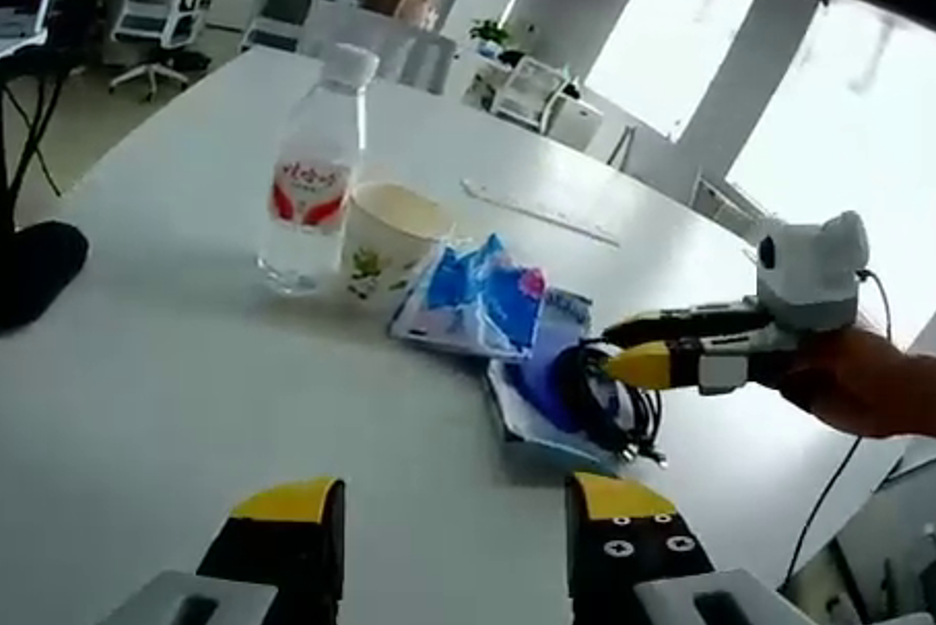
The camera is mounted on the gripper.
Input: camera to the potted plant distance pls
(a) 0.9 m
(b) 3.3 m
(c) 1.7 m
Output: (b) 3.3 m
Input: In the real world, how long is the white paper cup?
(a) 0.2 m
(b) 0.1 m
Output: (b) 0.1 m
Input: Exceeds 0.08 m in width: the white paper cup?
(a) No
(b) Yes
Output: (a) No
